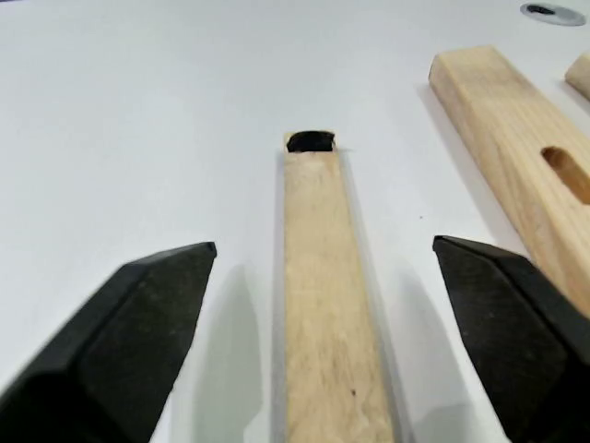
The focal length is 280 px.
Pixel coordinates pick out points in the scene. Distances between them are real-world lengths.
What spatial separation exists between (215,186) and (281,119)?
6.8cm

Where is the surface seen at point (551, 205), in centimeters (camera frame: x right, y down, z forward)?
(9.5, -1.2, 10.9)

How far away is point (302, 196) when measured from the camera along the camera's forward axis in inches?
4.81

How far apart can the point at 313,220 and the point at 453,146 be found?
0.11 metres

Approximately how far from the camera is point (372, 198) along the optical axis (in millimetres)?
141

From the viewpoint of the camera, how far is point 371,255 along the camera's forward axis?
122 mm

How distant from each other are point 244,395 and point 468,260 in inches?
3.17

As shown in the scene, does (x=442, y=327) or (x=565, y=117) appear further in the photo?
(x=565, y=117)

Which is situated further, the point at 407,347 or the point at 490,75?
the point at 490,75

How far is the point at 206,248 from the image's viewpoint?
8.8 centimetres

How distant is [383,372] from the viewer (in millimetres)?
95

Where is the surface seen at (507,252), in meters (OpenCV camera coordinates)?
(0.051, 0.004, 0.071)

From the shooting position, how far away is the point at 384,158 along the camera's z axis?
15.8cm

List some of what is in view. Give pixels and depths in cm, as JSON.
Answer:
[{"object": "short crossbar", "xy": [323, 361], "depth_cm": 8.3}]

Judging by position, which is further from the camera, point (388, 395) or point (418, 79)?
point (418, 79)

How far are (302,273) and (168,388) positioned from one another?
0.05 metres

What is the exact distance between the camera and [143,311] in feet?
0.20

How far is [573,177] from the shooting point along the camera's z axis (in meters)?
0.12
